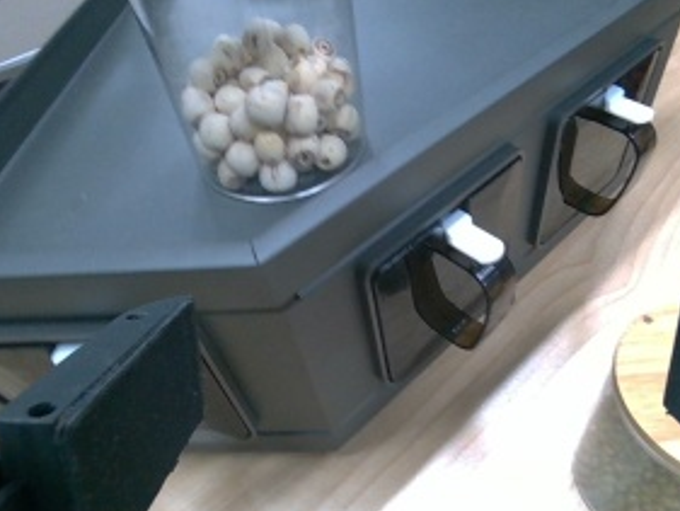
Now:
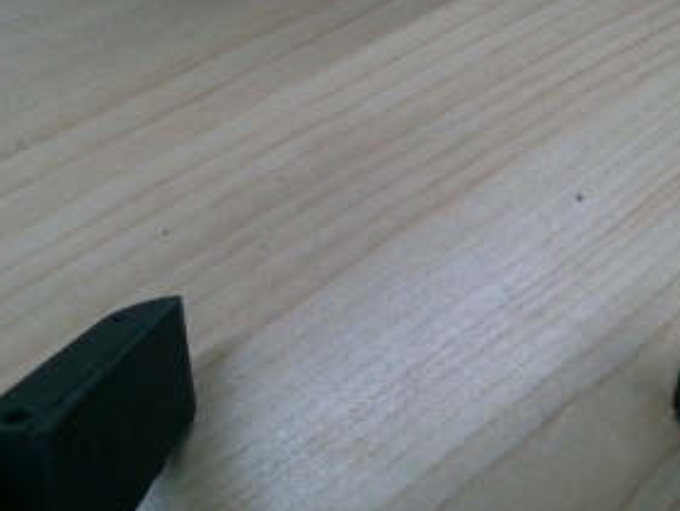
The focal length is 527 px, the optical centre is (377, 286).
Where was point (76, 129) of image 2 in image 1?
out of view
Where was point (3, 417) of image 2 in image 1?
on the gripper
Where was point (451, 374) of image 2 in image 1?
out of view
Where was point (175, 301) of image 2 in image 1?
on the gripper
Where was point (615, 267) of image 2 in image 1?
out of view
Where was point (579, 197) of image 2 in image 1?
out of view
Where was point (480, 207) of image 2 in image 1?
out of view
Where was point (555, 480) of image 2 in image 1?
out of view
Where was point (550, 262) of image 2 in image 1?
out of view
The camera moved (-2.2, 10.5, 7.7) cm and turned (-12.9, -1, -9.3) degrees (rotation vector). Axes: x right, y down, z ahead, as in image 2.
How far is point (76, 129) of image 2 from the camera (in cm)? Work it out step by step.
In image 1: out of view, so can't triangulate
Estimated depth ≈ 13.9 cm
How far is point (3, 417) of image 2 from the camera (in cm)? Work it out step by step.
In image 1: it moves with the camera, so can't triangulate
Estimated depth ≈ 5.5 cm
